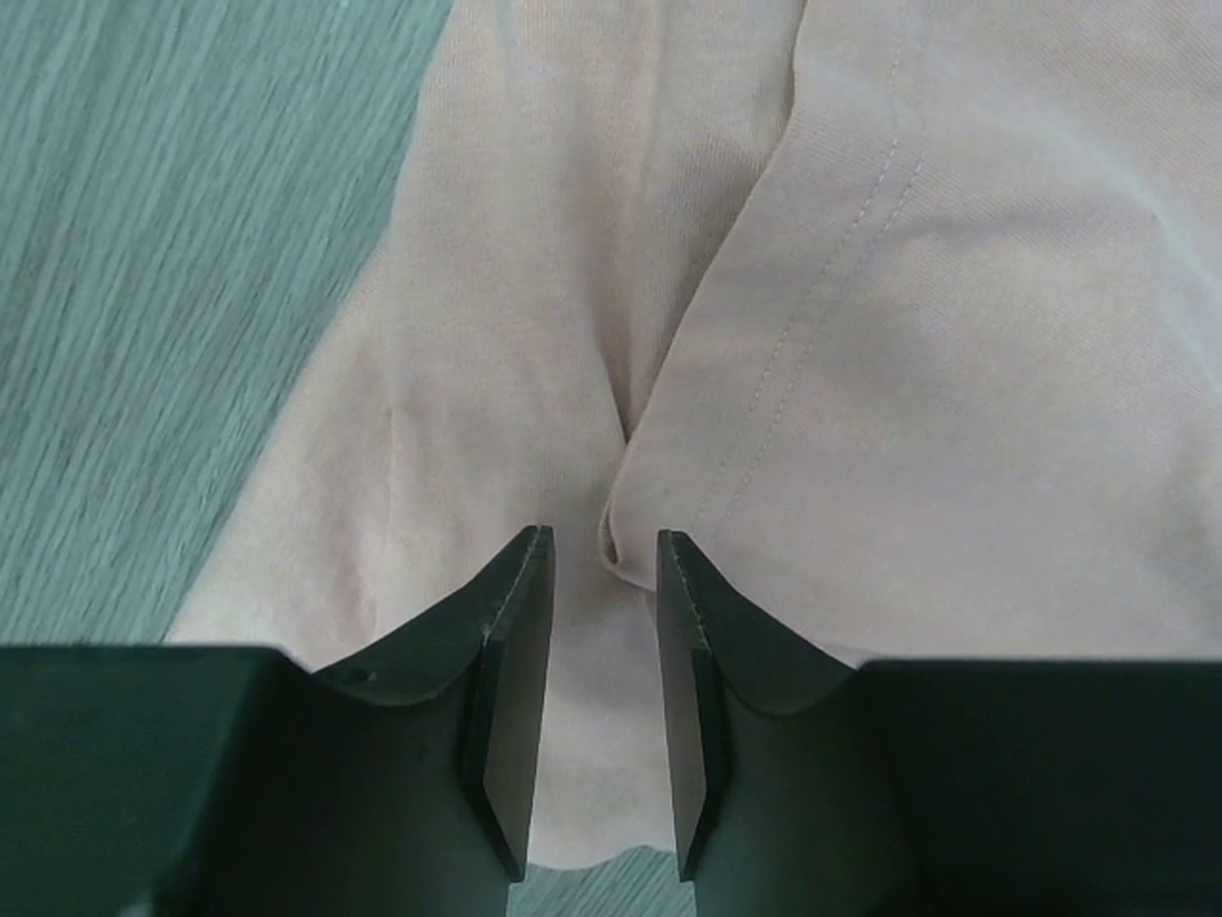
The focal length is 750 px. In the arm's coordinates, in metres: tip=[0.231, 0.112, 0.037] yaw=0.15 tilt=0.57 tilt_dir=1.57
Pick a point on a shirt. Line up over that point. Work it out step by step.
Shirt: pixel (917, 344)
Spot straight below the gripper: (593, 512)
Offset right in the image ≈ 0.068 m
Offset up in the image ≈ 0.037 m
Image right, in the arm's axes = (cos(yaw), sin(yaw)) = (cos(0.15), sin(0.15)) = (0.989, 0.149)
Image up, in the arm's axes = (-sin(yaw), cos(yaw)) = (-0.149, 0.989)
Move = offset right * image right + offset up * image up = 0.068 * (0.989, 0.149) + 0.037 * (-0.149, 0.989) = (0.062, 0.047) m
Goal = tip + move = (0.231, 0.112) + (0.062, 0.047) = (0.293, 0.159) m
Distance to move = sqrt(0.062^2 + 0.047^2) = 0.078 m
Lined up before moving (within 0.02 m)? 0.078 >= 0.02, so no
